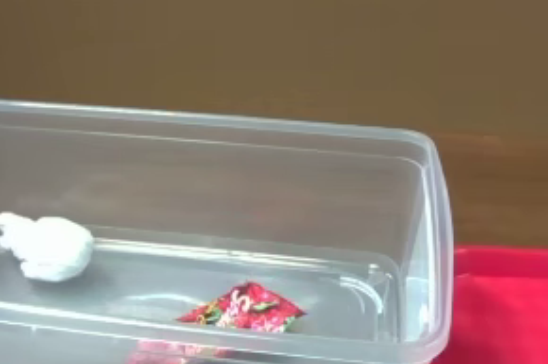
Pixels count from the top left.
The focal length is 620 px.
Input: Do you know how wide the white scrap seen at (50,244) is?
Output: 4.0 centimetres
Input: What's the range from the camera to the red snack wrapper?
Output: 35.0 centimetres
